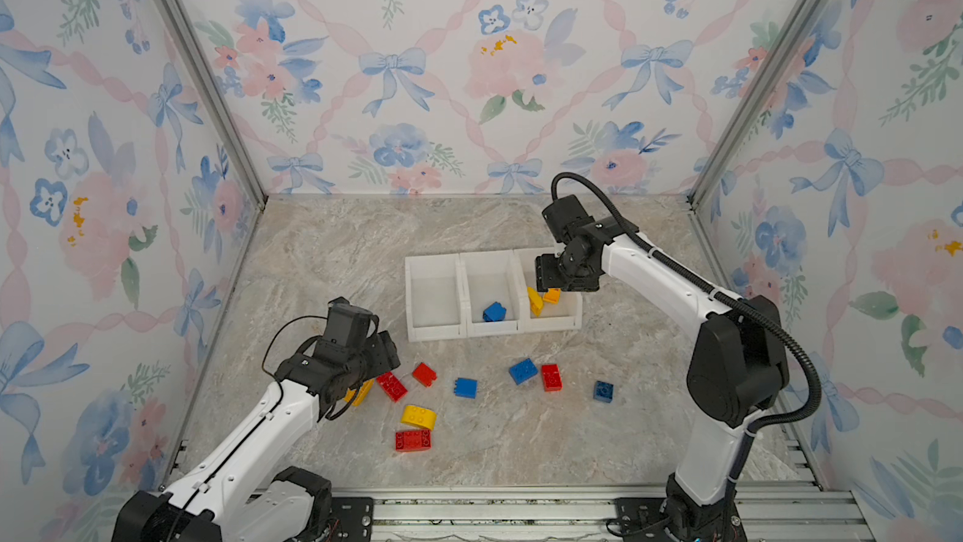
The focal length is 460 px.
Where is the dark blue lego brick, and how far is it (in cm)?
(603, 392), 87.9 cm
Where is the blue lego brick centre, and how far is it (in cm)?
(463, 387), 90.8 cm
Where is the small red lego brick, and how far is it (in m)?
(425, 374), 0.918 m
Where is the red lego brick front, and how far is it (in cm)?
(408, 440), 82.5 cm
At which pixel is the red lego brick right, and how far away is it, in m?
(552, 383), 0.897 m
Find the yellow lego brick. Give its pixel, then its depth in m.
(426, 417), 0.855 m
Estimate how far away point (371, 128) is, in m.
1.103
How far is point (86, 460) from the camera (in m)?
0.673
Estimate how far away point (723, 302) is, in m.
0.523
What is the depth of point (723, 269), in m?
1.147
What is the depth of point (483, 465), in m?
0.812
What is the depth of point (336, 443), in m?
0.835
